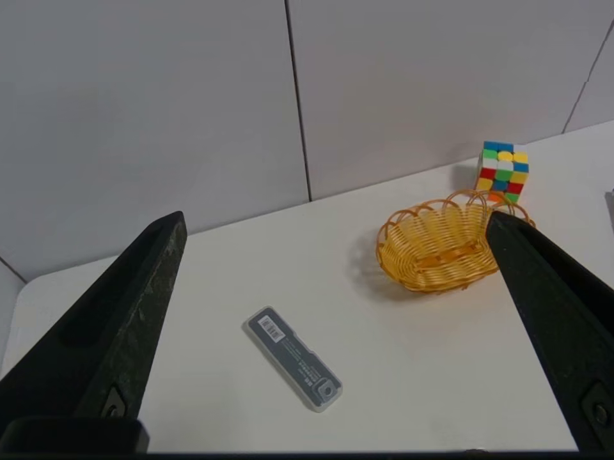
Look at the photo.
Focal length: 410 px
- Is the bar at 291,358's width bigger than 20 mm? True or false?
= True.
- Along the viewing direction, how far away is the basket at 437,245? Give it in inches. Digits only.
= 18.7
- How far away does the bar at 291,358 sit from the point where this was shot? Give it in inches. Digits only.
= 16.7
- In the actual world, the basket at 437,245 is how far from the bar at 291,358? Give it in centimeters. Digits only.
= 20.9
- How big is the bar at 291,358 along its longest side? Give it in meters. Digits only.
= 0.126
